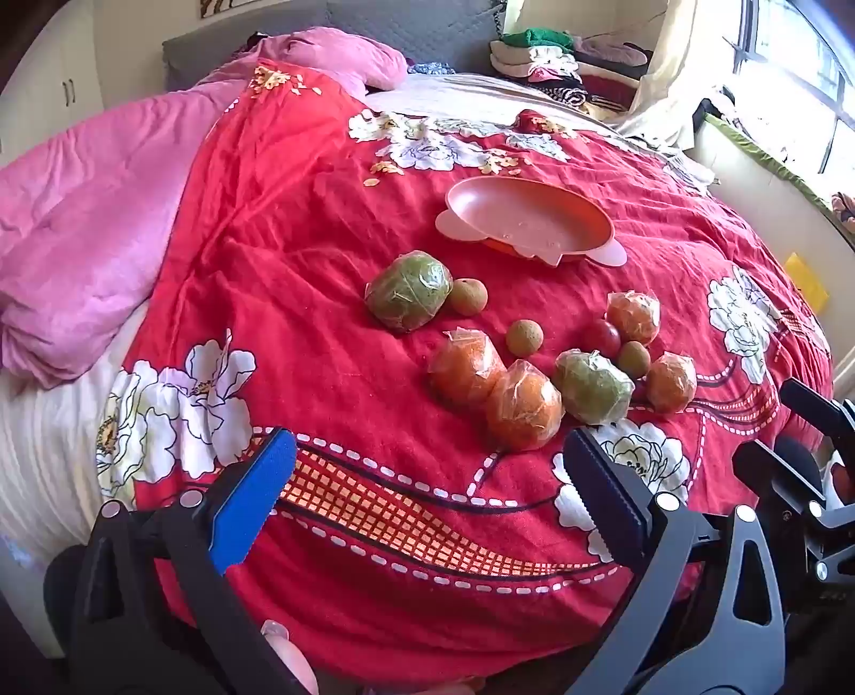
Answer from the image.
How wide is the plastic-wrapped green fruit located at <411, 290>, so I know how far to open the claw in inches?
roughly 2.1 in

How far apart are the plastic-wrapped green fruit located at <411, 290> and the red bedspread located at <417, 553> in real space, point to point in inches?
roughly 5.6 in

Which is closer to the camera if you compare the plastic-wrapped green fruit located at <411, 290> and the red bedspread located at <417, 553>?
the red bedspread

